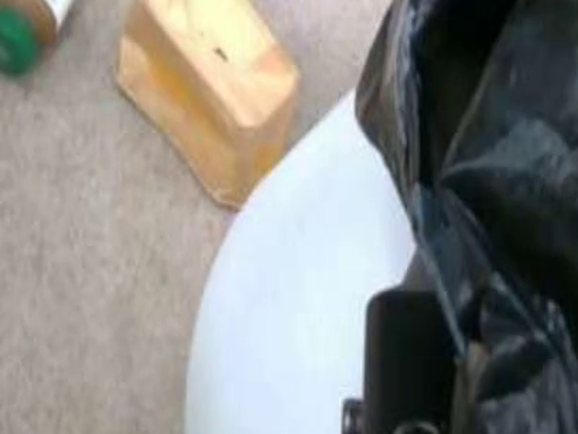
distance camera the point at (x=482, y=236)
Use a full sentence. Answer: In this image, the depth of the point at (x=482, y=236) is roughly 3.6 inches.
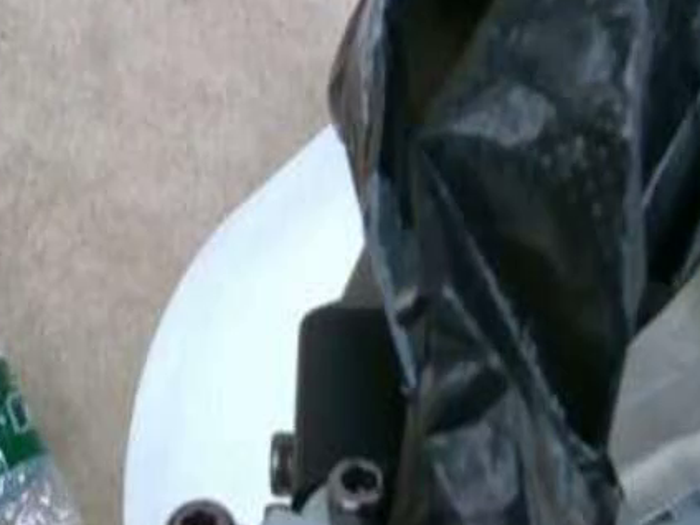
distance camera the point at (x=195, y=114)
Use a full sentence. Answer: In this image, the depth of the point at (x=195, y=114) is roughly 27.3 inches.
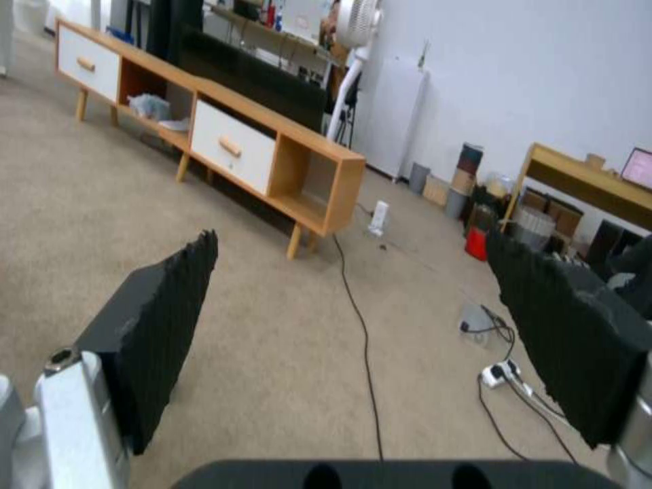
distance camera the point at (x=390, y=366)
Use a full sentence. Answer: In this image, the depth of the point at (x=390, y=366) is roughly 41.8 inches.
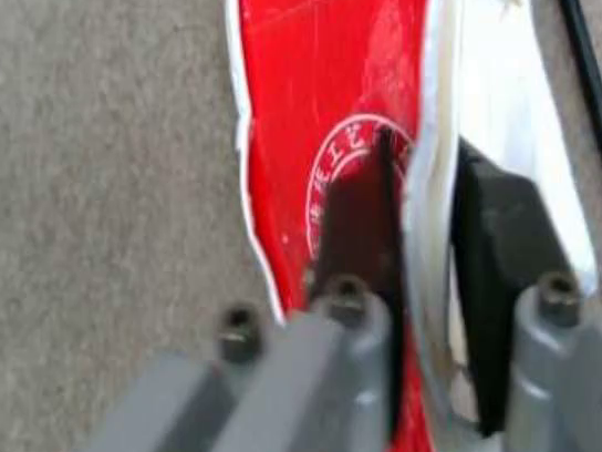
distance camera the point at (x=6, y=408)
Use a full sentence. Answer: In this image, the depth of the point at (x=6, y=408) is roughly 7.0 inches.
